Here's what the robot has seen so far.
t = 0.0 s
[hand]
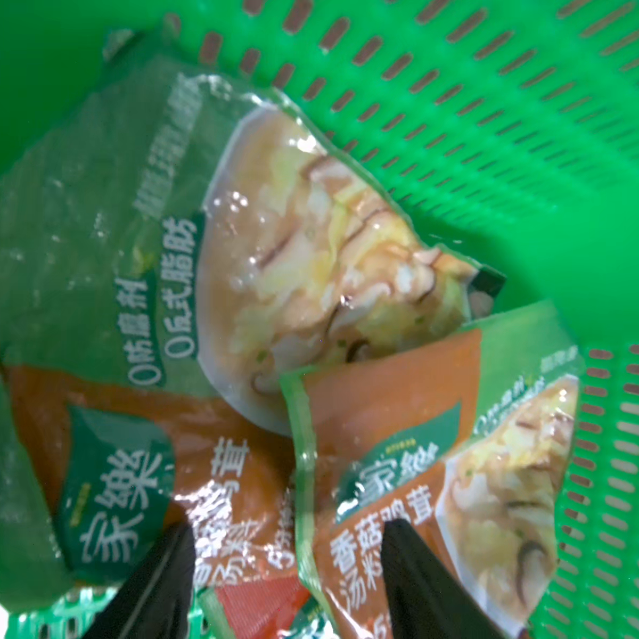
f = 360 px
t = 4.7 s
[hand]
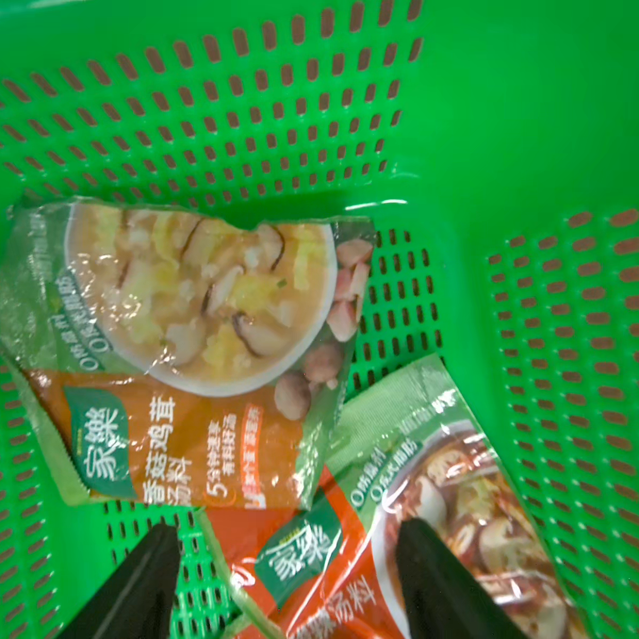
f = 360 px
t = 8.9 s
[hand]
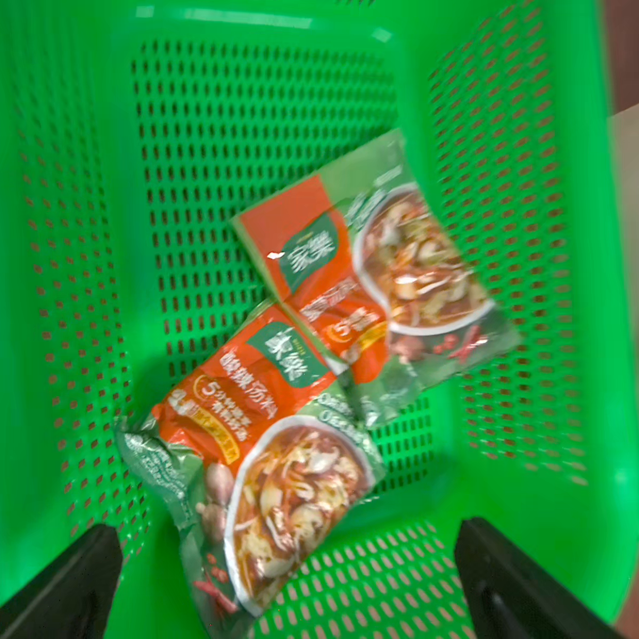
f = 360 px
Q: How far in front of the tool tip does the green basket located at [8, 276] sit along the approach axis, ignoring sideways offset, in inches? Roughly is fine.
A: approximately 2 in
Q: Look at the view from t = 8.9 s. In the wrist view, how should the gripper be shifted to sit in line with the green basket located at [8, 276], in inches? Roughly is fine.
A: left: 4 in and up: 2 in
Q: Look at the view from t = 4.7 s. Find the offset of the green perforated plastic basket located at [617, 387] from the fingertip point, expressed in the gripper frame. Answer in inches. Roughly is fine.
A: right: 4 in, up: 1 in and forward: 1 in
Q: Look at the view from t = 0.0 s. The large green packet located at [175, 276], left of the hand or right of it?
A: left
